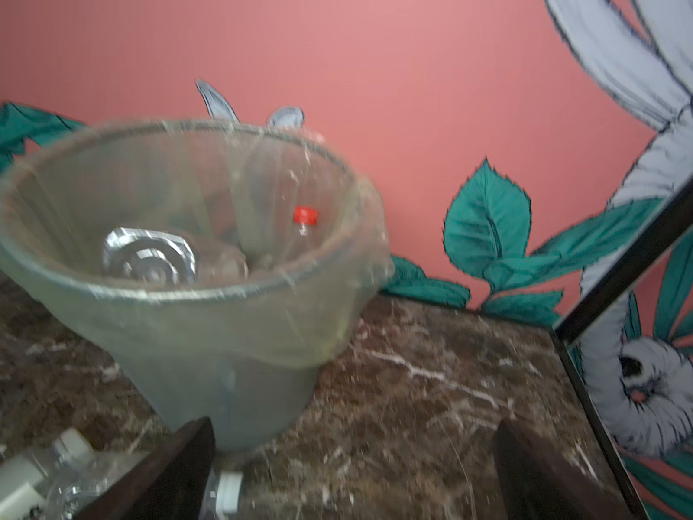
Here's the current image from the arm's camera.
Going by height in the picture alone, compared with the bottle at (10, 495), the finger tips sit higher.
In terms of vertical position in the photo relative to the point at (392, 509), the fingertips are further up.
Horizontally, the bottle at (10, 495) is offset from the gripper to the left.
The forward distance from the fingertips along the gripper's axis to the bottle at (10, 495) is 3.4 in.
